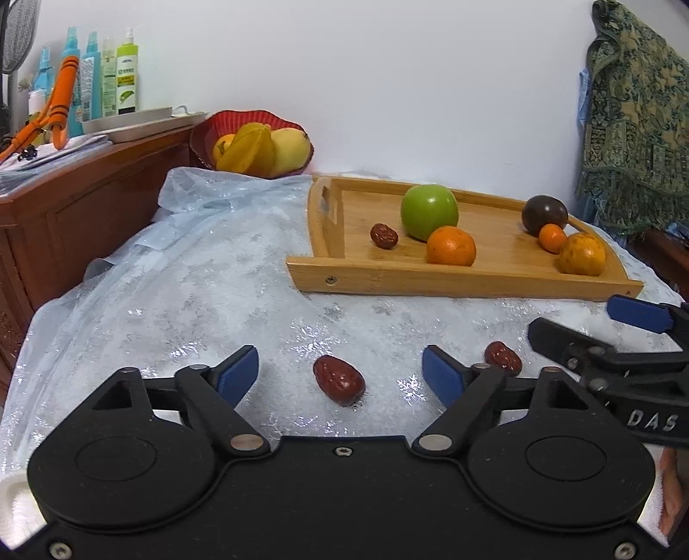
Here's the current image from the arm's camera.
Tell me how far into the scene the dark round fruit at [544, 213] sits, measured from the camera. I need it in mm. Maybe 337 mm.
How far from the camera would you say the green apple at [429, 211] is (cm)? I'd estimate 29.0 cm.
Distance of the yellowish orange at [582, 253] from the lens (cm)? Depth: 24.9 cm.
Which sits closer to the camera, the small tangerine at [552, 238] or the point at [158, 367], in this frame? Closer: the point at [158, 367]
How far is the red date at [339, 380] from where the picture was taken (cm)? Maybe 15.7 cm.
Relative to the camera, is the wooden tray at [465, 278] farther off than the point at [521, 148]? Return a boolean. false
